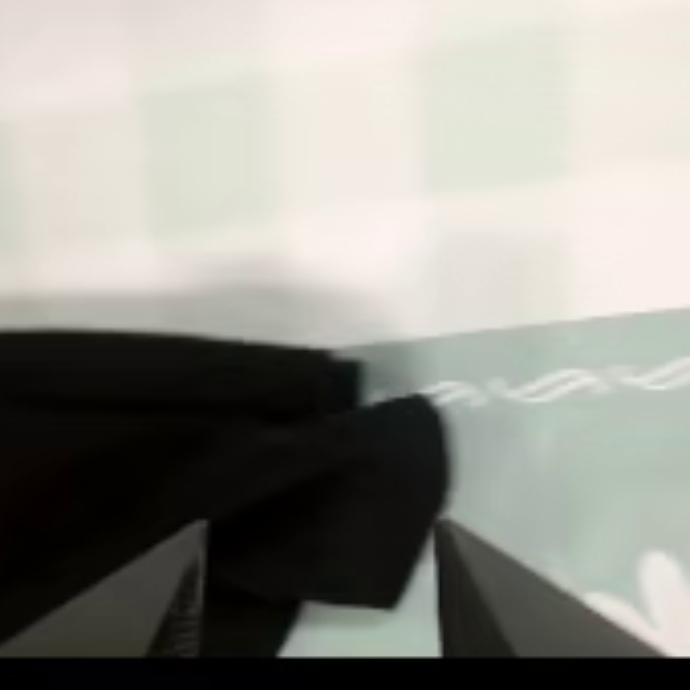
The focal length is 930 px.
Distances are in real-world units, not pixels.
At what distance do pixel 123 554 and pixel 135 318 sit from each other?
7.6 cm

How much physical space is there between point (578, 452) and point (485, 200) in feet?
0.280

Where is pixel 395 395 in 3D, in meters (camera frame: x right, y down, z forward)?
(0.016, 0.016, 0.296)

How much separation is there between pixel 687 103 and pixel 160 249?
0.160 meters

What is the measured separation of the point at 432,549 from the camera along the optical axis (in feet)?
1.000

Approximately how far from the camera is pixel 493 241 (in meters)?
0.280

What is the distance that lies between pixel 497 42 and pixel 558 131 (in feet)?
0.100

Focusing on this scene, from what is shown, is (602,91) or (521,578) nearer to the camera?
(521,578)

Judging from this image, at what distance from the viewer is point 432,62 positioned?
0.267 meters

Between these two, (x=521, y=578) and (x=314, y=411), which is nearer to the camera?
(x=521, y=578)

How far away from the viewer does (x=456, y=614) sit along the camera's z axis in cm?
17.8

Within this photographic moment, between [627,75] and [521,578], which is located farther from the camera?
[627,75]

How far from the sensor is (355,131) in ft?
0.902

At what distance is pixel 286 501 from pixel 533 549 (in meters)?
0.087

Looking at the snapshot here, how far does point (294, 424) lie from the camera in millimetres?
279

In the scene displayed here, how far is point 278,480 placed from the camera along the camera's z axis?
0.279 meters

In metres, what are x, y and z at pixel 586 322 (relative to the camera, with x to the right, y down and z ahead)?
(0.073, -0.007, 0.284)

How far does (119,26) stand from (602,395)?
183 millimetres

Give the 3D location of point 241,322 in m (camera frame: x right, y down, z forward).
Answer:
(-0.033, -0.007, 0.297)

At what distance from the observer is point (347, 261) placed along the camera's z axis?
0.287 meters

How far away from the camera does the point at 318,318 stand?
0.963 feet
